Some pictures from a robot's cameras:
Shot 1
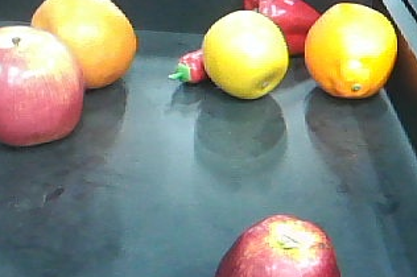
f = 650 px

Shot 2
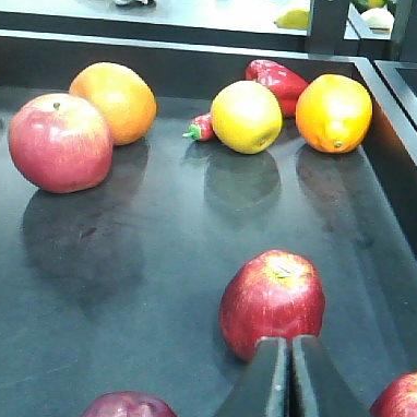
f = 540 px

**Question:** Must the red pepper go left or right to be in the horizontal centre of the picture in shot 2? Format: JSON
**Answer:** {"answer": "left"}

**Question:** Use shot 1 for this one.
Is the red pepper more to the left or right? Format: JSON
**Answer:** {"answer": "right"}

